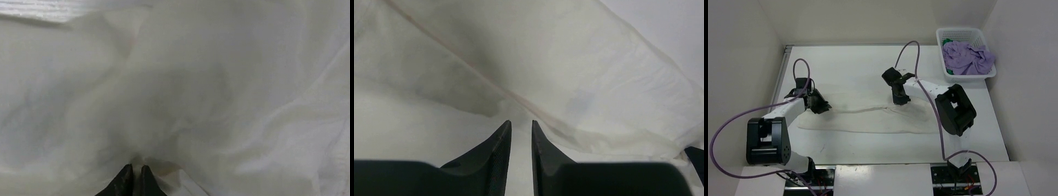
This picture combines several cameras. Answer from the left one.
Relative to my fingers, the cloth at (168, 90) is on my right.
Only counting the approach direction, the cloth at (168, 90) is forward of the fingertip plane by 2.3cm.
